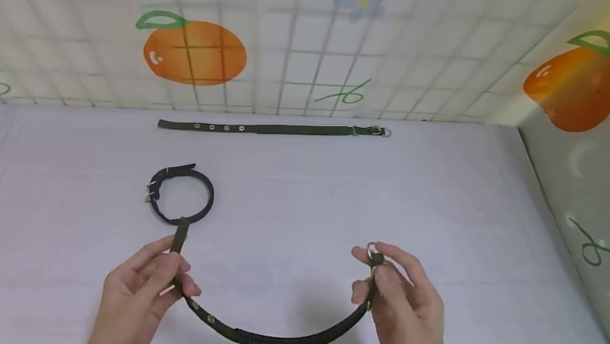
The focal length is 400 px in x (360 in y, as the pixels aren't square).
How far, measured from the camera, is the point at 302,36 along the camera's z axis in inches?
22.07

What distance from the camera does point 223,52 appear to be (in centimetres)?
58.8

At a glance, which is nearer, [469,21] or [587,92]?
[469,21]

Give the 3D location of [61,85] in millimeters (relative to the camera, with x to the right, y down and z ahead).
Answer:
(-432, -170, 664)

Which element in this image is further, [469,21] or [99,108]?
[99,108]

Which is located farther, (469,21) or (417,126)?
(417,126)

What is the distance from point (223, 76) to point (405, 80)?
30.9 centimetres

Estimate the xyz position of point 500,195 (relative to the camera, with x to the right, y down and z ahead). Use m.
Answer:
(0.341, 0.044, 0.736)

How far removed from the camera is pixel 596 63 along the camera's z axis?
0.608 metres

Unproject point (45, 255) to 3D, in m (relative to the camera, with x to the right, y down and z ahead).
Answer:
(-0.384, 0.137, 0.571)

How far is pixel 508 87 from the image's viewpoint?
2.318 feet

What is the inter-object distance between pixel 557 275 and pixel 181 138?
26.22 inches

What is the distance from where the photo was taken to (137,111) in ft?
2.408

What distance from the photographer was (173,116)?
28.57 inches

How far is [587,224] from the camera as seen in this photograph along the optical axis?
636mm

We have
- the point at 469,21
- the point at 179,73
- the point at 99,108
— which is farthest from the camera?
the point at 99,108

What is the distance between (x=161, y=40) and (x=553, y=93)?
0.641 meters

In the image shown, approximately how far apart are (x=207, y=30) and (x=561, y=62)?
548 mm

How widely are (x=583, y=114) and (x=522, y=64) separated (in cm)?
12.4

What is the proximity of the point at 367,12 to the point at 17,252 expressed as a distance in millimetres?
630

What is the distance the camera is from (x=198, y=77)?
64.6 centimetres

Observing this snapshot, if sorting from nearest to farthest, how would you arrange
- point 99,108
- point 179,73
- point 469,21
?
1. point 469,21
2. point 179,73
3. point 99,108

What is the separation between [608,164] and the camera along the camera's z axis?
1.945 ft
